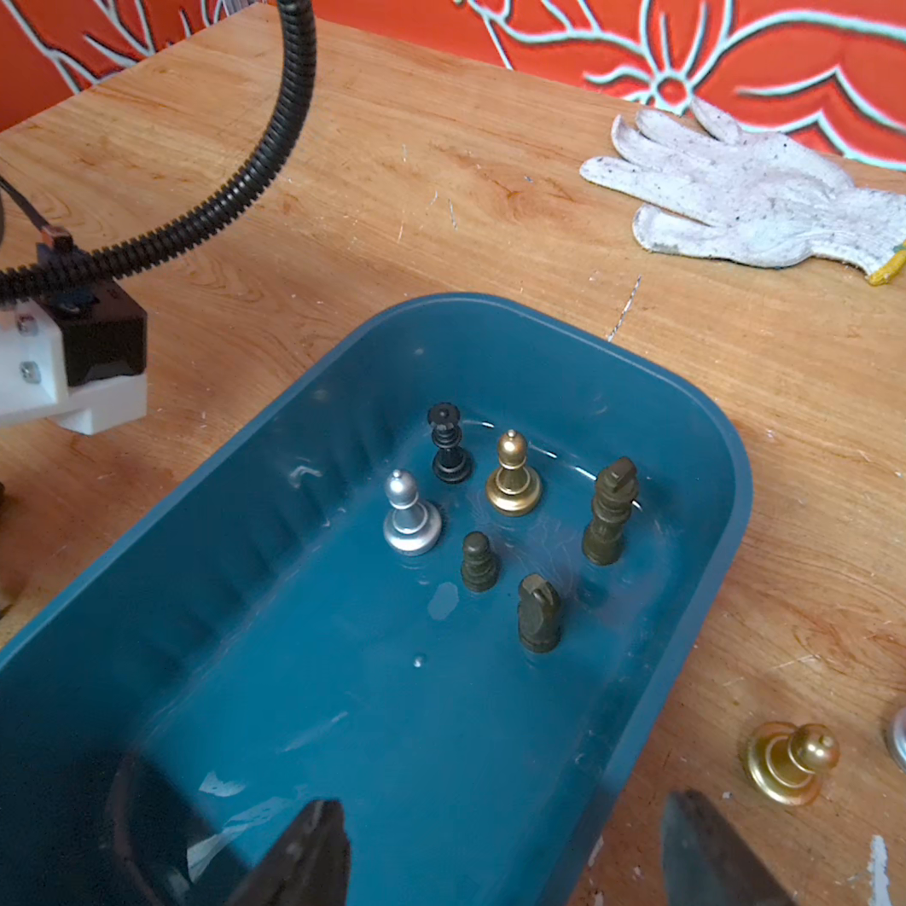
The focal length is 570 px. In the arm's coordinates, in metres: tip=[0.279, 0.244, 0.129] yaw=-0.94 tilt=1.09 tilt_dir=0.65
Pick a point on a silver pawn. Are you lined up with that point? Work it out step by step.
Silver pawn: at (415, 520)
Where the gripper would land if lowered straight down: (518, 884)
Error right in the picture ~ -0.042 m
Error up in the picture ~ 0.121 m
Picture right, in the arm's axes = (cos(yaw), sin(yaw)) = (cos(-0.94), sin(-0.94)) = (0.590, -0.808)
Picture up, in the arm's axes = (-sin(yaw), cos(yaw)) = (0.808, 0.590)
Move = error right * picture right + error up * picture up = -0.042 * (0.590, -0.808) + 0.121 * (0.808, 0.590) = (0.073, 0.105) m
Target = tip + move = (0.279, 0.244) + (0.073, 0.105) = (0.352, 0.349) m
Length of the move = sqrt(0.073**2 + 0.105**2) = 0.128 m
Lined up (within 0.02 m)? 0.128 >= 0.02, so no
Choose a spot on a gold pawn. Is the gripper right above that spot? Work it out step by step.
Gold pawn: at (513, 484)
Where the gripper would land if lowered straight down: (518, 884)
Error right in the picture ~ -0.001 m
Error up in the picture ~ 0.139 m
Picture right, in the arm's axes = (cos(yaw), sin(yaw)) = (cos(-0.94), sin(-0.94)) = (0.590, -0.808)
Picture up, in the arm's axes = (-sin(yaw), cos(yaw)) = (0.808, 0.590)
Move = error right * picture right + error up * picture up = -0.001 * (0.590, -0.808) + 0.139 * (0.808, 0.590) = (0.112, 0.083) m
Target = tip + move = (0.279, 0.244) + (0.112, 0.083) = (0.391, 0.327) m
Length of the move = sqrt(0.112**2 + 0.083**2) = 0.139 m
Lined up (within 0.02 m)? 0.139 >= 0.02, so no
